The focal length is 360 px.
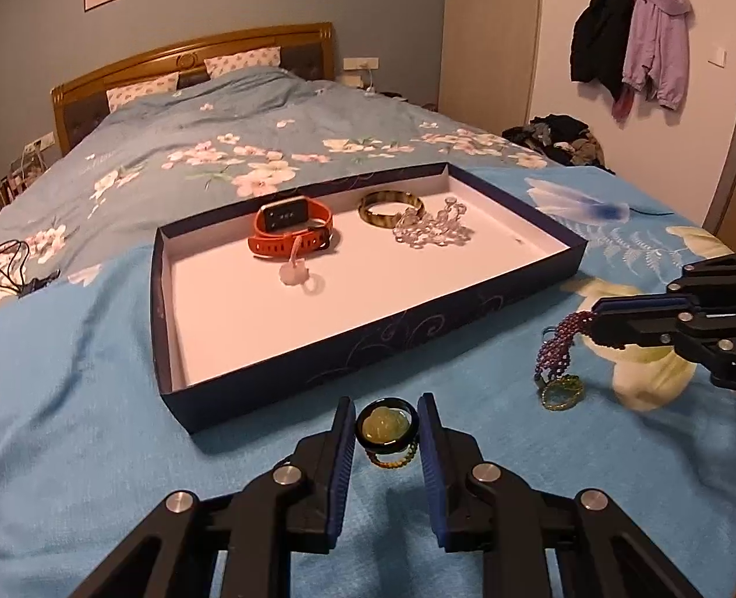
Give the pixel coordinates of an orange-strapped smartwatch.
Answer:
(290, 230)

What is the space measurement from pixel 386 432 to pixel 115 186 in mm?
757

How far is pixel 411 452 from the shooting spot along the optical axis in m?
0.117

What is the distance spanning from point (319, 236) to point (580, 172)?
1.524 feet

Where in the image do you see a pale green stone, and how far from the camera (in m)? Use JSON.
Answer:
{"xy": [386, 431], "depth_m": 0.117}

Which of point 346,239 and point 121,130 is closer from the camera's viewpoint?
point 346,239

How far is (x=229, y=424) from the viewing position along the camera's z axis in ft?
0.523

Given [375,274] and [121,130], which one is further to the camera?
[121,130]

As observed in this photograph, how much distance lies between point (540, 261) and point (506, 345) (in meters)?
0.062

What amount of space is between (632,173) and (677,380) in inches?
65.07

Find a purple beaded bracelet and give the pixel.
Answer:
[558,341]

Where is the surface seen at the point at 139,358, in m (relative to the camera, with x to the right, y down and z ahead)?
(-0.143, 0.035, 0.189)

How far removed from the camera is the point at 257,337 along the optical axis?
0.678 feet

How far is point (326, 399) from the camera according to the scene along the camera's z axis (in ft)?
0.569

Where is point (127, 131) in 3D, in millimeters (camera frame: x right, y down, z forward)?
(-1056, -742, 1183)

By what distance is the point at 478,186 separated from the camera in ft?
1.102

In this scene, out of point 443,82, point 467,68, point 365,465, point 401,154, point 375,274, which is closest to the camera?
point 365,465

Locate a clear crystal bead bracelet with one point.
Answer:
[430, 229]

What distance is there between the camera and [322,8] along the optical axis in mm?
1709

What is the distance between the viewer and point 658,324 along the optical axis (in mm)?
125

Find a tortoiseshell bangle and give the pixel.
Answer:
[391, 208]

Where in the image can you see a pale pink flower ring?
[299, 275]

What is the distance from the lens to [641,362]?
0.185 m
